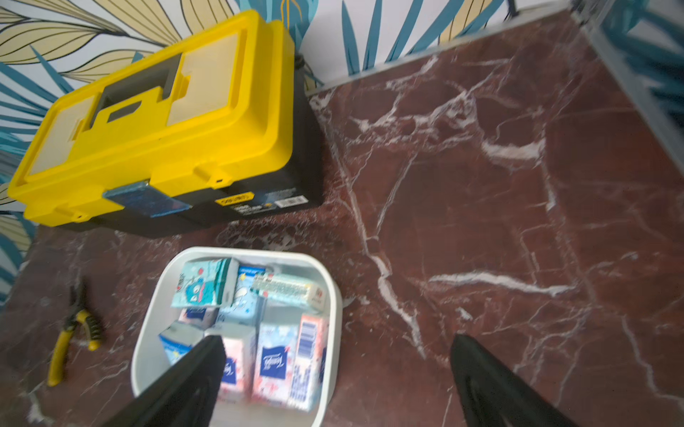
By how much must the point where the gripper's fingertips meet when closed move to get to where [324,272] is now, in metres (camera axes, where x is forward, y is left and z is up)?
(0.150, 0.012, -0.009)

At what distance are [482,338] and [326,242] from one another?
0.654 feet

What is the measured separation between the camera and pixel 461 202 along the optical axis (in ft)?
0.959

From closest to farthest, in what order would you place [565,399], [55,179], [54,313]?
[565,399], [55,179], [54,313]

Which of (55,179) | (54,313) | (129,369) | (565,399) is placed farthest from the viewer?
(54,313)

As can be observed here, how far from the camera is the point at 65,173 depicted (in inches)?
9.85

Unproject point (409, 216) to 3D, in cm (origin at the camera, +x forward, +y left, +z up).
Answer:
(30.6, -9.4, -0.7)

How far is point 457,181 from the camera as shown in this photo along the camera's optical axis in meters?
0.302

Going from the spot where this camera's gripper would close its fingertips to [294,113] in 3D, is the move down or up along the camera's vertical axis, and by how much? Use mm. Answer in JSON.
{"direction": "up", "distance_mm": 148}

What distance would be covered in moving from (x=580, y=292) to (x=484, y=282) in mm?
81

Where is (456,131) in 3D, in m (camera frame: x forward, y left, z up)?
(0.326, -0.164, 0.099)

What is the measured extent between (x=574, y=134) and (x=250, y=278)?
0.425 metres

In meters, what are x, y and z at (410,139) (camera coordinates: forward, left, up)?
(0.343, -0.106, 0.095)

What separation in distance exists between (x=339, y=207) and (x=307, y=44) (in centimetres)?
26.6

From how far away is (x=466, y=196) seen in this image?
0.961 feet

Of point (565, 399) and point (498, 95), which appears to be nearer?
point (565, 399)

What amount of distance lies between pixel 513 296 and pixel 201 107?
34.7 cm

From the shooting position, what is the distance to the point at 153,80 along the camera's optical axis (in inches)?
10.50

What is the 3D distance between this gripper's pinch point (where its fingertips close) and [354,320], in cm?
20.2

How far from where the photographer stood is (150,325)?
0.994 feet

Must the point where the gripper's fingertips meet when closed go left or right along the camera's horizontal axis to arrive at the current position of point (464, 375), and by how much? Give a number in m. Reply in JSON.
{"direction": "right", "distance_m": 0.046}

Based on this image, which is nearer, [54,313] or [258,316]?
[258,316]

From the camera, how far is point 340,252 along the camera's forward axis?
318mm

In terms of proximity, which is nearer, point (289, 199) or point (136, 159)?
point (136, 159)

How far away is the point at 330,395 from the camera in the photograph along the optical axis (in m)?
0.238

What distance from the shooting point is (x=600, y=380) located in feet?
0.677

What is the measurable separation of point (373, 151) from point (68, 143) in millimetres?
374
